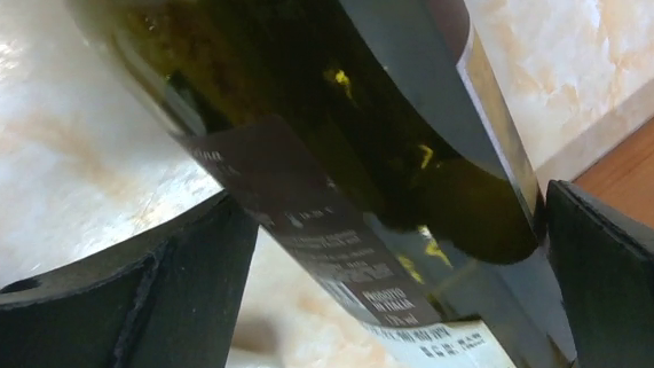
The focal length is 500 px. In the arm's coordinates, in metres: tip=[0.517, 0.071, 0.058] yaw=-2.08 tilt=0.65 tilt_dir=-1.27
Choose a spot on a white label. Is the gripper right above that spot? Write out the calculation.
White label: pixel (452, 353)
Spot straight below the gripper: (398, 188)
Offset right in the image ≈ 0.001 m
Offset up in the image ≈ -0.036 m
Image right, in the arm's axes = (cos(yaw), sin(yaw)) = (cos(-2.08), sin(-2.08)) = (-0.487, -0.873)
Image up, in the arm's axes = (-sin(yaw), cos(yaw)) = (0.873, -0.487)
Move = offset right · image right + offset up · image up = 0.001 · (-0.487, -0.873) + (-0.036) · (0.873, -0.487) = (-0.032, 0.017) m
Target = tip + move = (0.517, 0.071) + (-0.032, 0.017) = (0.485, 0.088) m
Length of the move = √((-0.032)² + 0.017²) = 0.036 m
Lined up (within 0.02 m)? 0.036 ≥ 0.02, so no
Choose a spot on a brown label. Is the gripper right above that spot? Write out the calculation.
Brown label: pixel (257, 158)
Spot straight below the gripper: (398, 188)
Offset right in the image ≈ -0.044 m
Offset up in the image ≈ 0.032 m
Image right, in the arm's axes = (cos(yaw), sin(yaw)) = (cos(-2.08), sin(-2.08)) = (-0.487, -0.873)
Image up, in the arm's axes = (-sin(yaw), cos(yaw)) = (0.873, -0.487)
Move = offset right · image right + offset up · image up = -0.044 · (-0.487, -0.873) + 0.032 · (0.873, -0.487) = (0.049, 0.023) m
Target = tip + move = (0.517, 0.071) + (0.049, 0.023) = (0.566, 0.094) m
Length of the move = √(0.049² + 0.023²) = 0.054 m
Lined up (within 0.02 m)? 0.054 ≥ 0.02, so no
